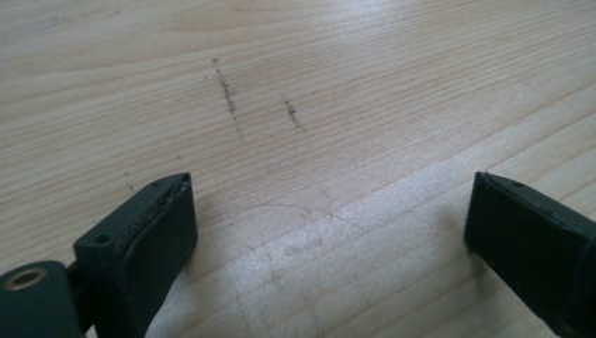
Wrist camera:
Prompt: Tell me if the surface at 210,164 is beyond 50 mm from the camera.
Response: Yep.

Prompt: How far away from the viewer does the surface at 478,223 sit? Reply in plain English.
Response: I'd say 83 mm.

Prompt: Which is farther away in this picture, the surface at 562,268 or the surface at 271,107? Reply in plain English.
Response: The surface at 271,107, it's more distant.

